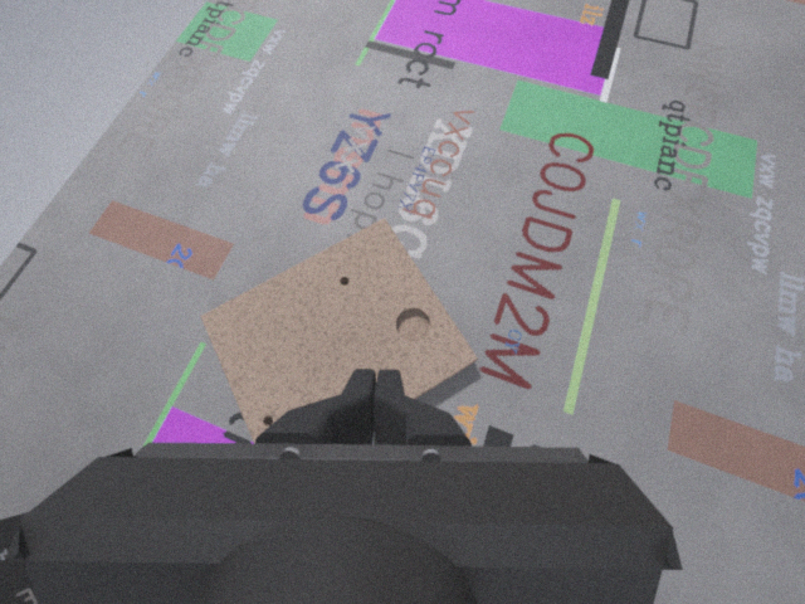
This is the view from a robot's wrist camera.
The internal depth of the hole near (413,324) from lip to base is 4 millimeters.
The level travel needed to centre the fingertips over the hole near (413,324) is 37 millimeters.
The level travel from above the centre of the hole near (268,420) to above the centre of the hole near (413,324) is 79 millimeters.
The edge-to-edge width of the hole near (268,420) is 5 millimeters.
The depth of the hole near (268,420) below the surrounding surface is 5 millimeters.
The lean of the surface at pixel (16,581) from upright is 0°.
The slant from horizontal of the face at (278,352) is 0°.
